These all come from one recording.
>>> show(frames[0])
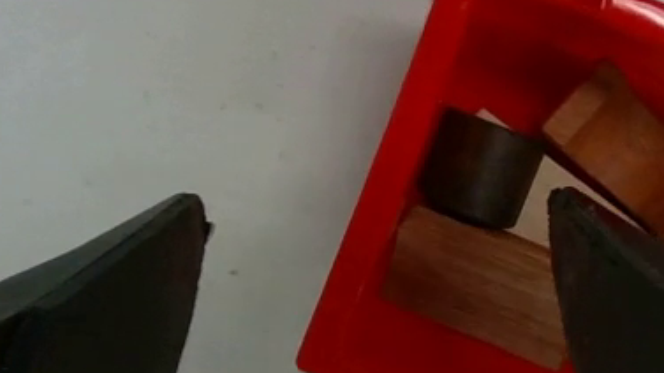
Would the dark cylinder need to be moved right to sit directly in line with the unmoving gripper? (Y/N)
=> N
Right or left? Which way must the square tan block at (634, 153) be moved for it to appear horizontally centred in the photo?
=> Left
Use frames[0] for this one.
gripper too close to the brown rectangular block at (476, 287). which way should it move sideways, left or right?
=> Left
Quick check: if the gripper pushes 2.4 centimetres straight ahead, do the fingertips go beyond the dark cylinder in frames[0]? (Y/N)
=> N
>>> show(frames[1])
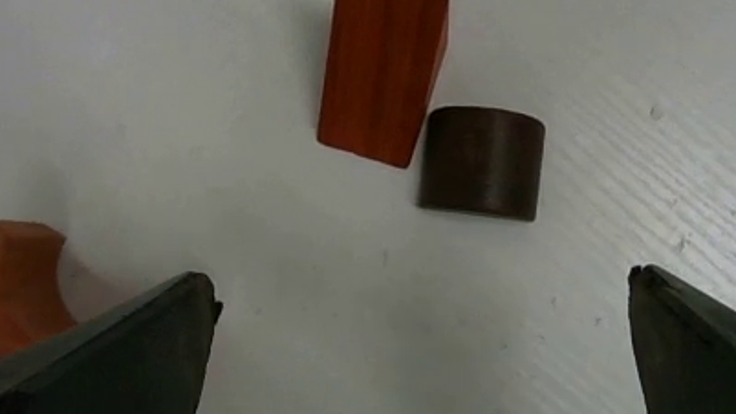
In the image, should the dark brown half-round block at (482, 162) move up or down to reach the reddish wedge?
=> Up
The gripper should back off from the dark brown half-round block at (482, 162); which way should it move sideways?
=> Left
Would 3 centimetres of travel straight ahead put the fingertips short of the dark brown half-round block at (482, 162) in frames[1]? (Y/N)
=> Y
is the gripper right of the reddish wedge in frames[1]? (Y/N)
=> Y
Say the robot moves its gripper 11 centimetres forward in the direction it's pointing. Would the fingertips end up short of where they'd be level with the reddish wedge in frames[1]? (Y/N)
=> N
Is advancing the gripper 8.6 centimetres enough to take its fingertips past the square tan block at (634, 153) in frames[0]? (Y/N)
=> Y
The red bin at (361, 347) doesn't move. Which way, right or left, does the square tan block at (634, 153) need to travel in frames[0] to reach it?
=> Left
